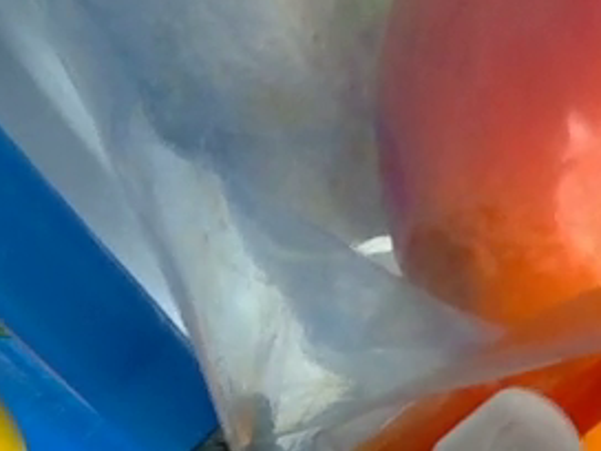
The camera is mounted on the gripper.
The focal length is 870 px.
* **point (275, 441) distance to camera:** 12.7 cm
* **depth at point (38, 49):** 23.4 cm
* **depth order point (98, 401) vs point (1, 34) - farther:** Point (1, 34)
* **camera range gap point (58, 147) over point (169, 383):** 10.1 cm
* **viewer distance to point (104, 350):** 13.4 cm
